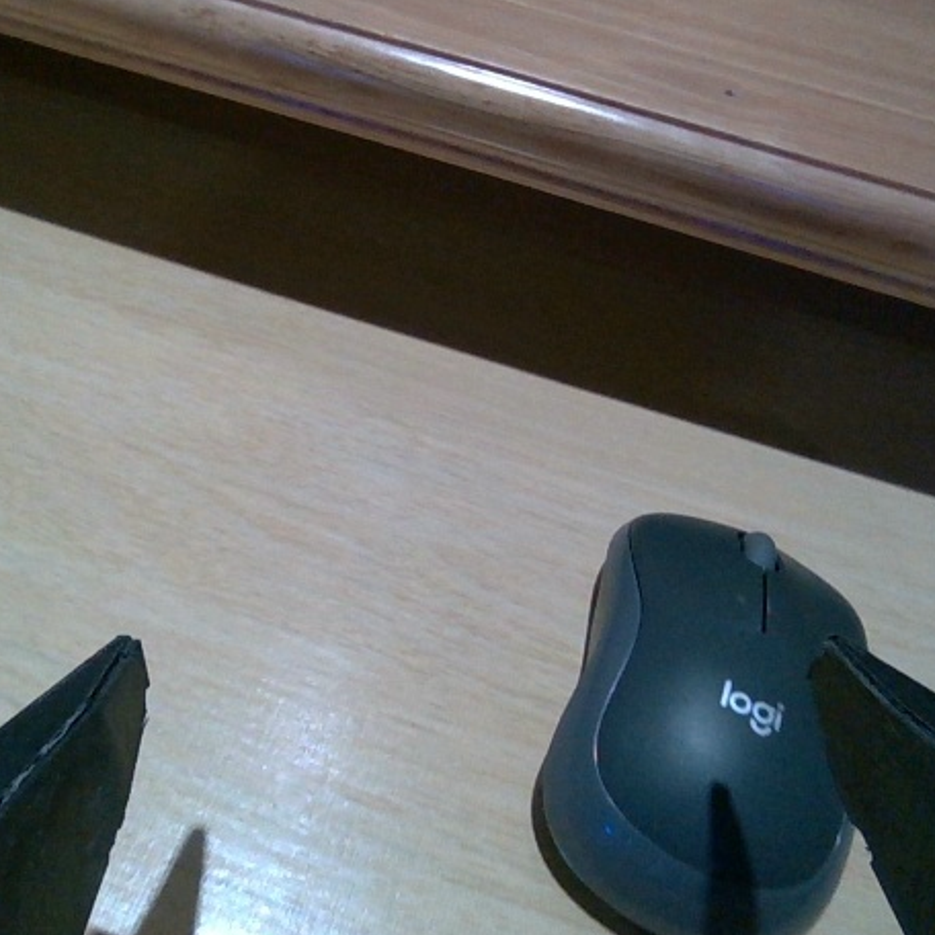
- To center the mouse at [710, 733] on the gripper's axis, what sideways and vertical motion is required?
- That's 1.8 in right and 1.6 in down.
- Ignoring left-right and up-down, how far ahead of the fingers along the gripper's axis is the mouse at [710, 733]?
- About 1.1 in along the axis.
